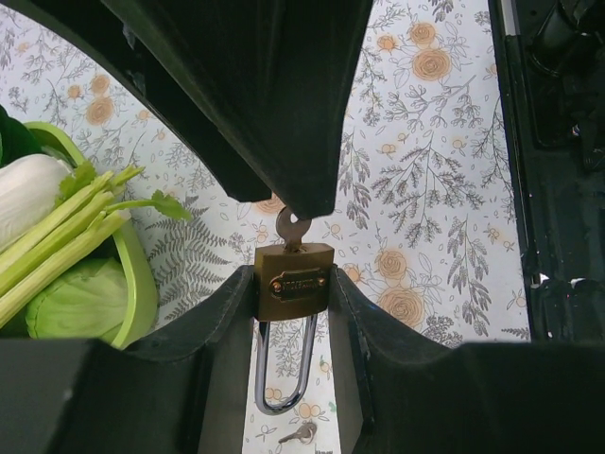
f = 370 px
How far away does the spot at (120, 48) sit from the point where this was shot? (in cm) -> Roughly 10.6 centimetres.
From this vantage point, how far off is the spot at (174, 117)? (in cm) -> Around 11.8 centimetres.
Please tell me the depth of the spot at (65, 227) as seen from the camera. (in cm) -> Around 30.2 centimetres.
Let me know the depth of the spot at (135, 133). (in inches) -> Its depth is about 17.7 inches.
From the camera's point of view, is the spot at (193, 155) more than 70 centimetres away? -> No
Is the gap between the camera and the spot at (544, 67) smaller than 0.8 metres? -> Yes
